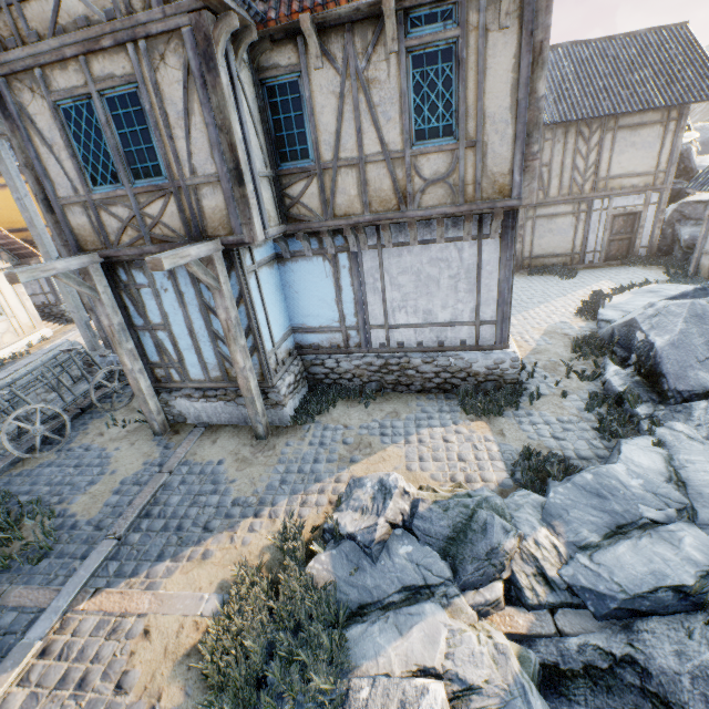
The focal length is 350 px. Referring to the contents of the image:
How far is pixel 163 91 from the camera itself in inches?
208

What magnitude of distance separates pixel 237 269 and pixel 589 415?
24.2 feet

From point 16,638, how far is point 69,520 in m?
1.97

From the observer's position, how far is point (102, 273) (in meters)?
6.79

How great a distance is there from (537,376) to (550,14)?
6594 mm

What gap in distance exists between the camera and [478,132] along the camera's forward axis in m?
5.67

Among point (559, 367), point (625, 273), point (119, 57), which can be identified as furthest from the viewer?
point (625, 273)

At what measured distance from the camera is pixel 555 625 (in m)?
3.95

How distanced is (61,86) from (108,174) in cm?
128

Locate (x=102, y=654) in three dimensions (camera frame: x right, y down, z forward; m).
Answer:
(-3.02, 3.60, 4.25)

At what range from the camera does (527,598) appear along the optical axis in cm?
413

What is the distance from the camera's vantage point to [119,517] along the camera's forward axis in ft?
20.2

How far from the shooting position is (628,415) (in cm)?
684

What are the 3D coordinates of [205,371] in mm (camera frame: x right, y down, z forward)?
(-3251, 375, 7734)

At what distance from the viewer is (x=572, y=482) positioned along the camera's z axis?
17.0 feet

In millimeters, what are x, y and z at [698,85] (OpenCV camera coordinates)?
(12629, -9863, 13016)

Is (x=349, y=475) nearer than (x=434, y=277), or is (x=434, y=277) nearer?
(x=349, y=475)

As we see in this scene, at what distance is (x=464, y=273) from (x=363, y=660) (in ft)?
21.1

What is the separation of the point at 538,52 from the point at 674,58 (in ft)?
48.4

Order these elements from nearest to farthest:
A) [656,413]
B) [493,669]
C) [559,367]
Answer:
[493,669] → [656,413] → [559,367]

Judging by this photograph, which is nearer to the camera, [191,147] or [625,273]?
[191,147]

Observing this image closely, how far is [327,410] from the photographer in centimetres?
820

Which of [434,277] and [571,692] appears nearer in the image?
[571,692]
